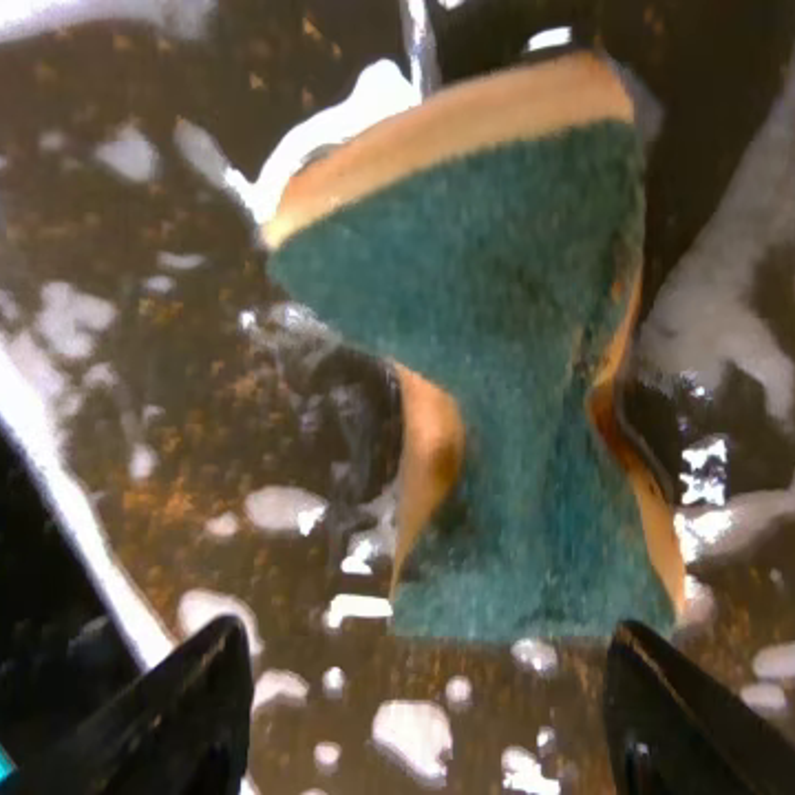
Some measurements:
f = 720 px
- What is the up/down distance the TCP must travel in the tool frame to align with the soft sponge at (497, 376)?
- 30mm up
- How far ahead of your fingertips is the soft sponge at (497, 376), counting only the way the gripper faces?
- 25mm
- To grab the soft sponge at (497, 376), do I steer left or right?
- right
